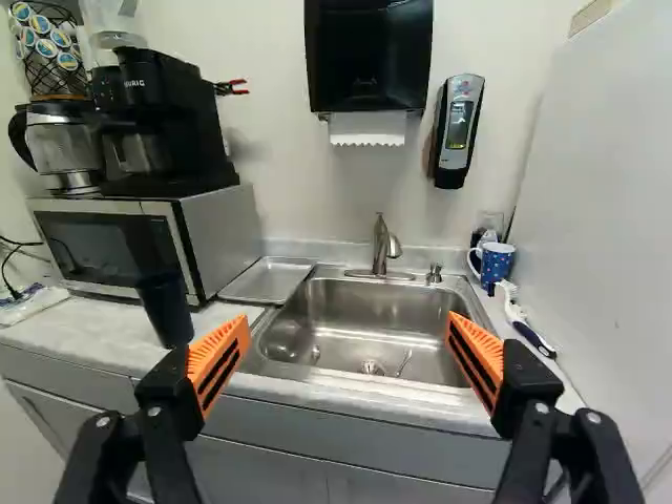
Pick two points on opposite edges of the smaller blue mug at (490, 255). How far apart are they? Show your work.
Physical size: about 12.1 cm
Edges: (483, 243), (504, 277)
Size in the image = sqrt((504 - 483)^2 + (277 - 243)^2) = 40 px
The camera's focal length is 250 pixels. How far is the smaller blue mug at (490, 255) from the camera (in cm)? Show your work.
Depth = focal length * physical size / size in the image = 250 * 12.1 / 40 = 75.6 cm
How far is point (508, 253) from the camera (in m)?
0.743
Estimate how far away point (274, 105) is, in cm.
85.6
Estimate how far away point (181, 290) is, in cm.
57.0
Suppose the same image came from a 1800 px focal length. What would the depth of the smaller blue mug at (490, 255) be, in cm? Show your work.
Depth = focal length * physical size / size in the image = 1800 * 12.1 / 40 = 544.5 cm
